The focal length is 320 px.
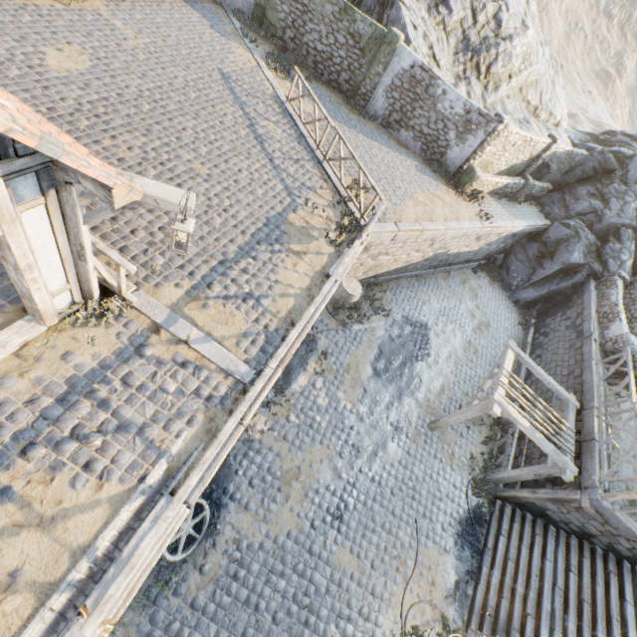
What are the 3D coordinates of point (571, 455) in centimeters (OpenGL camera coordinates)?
(770, -416, -968)

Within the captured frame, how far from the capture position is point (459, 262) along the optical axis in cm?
1800

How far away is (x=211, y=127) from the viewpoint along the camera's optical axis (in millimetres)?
10016

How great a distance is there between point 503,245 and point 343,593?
61.5ft

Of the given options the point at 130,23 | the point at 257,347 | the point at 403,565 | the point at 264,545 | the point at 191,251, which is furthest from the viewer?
the point at 130,23

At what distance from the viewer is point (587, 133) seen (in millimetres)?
27516

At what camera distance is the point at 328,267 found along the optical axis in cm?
901

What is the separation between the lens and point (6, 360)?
4820 mm

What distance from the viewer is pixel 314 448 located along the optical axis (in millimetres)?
9547

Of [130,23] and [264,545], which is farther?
[130,23]

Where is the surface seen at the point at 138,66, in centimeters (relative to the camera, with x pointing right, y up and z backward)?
(-567, 797, -1005)

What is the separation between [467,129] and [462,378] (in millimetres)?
11466

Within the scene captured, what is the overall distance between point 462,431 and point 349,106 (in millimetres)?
15786

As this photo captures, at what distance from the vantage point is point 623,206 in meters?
17.7

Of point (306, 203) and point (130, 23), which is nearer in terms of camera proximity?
point (306, 203)

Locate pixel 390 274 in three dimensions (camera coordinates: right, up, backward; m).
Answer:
(3.38, 2.08, -14.92)

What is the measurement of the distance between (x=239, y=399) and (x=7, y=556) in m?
3.41

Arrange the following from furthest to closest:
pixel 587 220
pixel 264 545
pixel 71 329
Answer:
pixel 587 220 → pixel 264 545 → pixel 71 329

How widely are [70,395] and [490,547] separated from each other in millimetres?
12305

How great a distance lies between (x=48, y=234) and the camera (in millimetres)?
4168

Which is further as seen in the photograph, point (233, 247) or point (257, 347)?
point (233, 247)

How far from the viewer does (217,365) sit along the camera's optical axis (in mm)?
6164

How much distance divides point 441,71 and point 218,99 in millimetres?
12784
